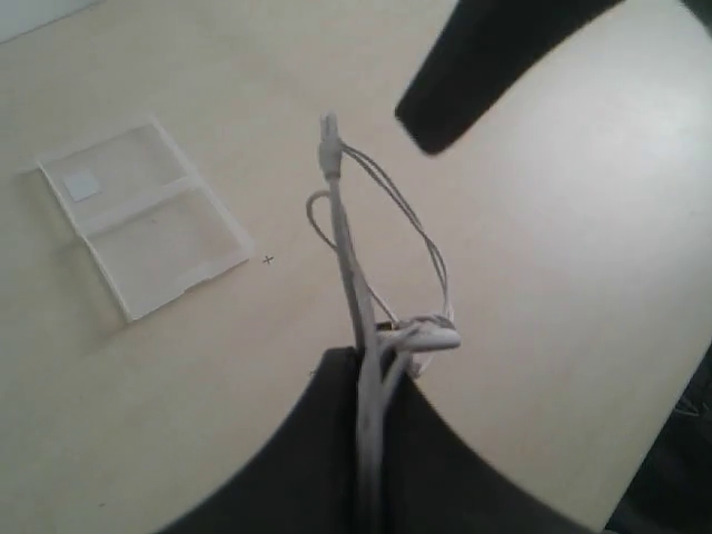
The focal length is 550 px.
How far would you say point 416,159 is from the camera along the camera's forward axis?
549 millimetres

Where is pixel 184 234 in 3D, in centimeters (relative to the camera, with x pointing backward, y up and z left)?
(-47.2, 0.7, 14.7)

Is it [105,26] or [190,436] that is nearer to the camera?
[190,436]

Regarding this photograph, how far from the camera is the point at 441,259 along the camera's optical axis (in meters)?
0.483

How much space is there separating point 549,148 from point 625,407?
27.0 centimetres

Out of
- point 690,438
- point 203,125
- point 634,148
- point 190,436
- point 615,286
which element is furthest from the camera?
point 634,148

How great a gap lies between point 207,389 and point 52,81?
14.35 inches

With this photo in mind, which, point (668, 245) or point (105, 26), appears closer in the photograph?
point (668, 245)

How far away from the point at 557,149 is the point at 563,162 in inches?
0.71

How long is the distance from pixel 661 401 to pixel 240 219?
376mm

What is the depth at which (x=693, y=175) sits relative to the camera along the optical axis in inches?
22.74

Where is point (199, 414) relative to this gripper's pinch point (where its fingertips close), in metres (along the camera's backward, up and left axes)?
(-0.273, -0.091, 0.112)

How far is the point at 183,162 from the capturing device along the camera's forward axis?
0.514 m

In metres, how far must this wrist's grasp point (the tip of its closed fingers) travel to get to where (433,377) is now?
0.321

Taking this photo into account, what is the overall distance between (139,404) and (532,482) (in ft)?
0.933

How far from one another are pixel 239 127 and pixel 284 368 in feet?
0.837

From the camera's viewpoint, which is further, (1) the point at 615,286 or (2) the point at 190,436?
(1) the point at 615,286

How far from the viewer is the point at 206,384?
1.327ft

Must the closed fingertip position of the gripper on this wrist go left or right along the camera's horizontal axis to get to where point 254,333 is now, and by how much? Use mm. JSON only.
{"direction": "left", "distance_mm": 80}

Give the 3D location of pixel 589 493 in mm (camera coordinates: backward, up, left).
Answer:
(-392, -178, -166)

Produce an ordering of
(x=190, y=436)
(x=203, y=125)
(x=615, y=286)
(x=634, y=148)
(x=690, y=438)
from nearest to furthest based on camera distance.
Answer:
1. (x=190, y=436)
2. (x=690, y=438)
3. (x=615, y=286)
4. (x=203, y=125)
5. (x=634, y=148)

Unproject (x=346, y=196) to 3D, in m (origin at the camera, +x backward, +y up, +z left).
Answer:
(-0.514, 0.043, 0.007)

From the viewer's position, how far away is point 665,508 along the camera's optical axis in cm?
39.7

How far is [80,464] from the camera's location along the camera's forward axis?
14.45 inches

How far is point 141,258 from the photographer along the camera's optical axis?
455mm

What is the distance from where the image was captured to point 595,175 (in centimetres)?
56.3

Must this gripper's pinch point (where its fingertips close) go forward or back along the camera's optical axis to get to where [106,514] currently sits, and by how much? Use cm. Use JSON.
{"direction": "forward", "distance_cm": 23.4}
